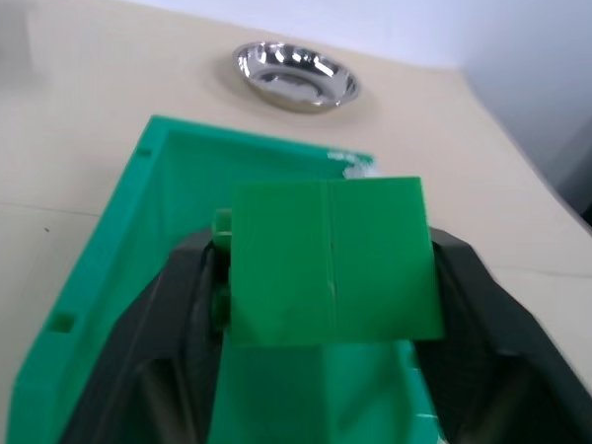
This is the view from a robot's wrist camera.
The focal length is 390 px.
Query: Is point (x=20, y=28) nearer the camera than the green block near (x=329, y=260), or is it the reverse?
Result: green block near (x=329, y=260)
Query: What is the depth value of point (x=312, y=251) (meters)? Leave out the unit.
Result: 0.078
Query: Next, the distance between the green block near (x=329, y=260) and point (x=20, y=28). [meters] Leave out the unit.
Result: 0.551
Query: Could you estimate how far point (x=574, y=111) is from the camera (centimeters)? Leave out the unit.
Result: 77.6
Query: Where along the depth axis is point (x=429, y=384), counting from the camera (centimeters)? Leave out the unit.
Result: 7.8
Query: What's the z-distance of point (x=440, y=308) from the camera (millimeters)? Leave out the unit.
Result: 73
